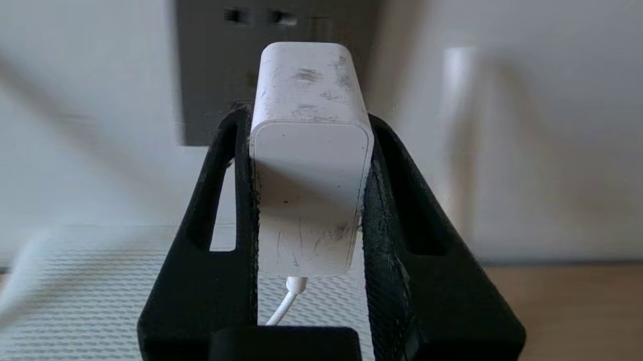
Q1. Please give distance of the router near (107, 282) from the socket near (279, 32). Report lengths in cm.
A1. 14.8 centimetres

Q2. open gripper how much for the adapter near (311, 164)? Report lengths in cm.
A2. 2.8 centimetres

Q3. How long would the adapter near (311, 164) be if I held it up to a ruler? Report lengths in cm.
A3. 7.1 centimetres

